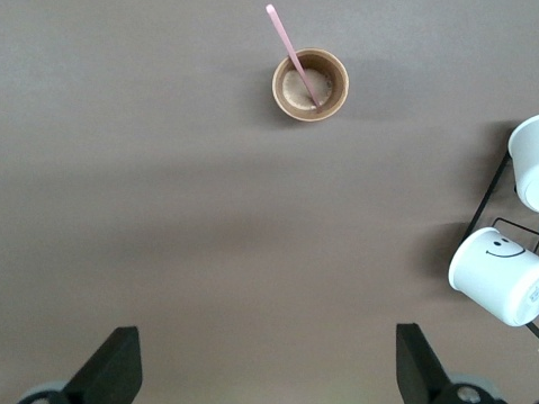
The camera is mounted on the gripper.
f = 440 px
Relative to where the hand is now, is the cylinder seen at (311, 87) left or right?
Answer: right
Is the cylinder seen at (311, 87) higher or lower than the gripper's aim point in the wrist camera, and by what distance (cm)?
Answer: 12.4 up
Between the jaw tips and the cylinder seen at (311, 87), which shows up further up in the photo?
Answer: the cylinder seen at (311, 87)
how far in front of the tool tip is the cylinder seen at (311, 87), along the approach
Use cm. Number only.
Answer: 42.7
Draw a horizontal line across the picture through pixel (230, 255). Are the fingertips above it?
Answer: no
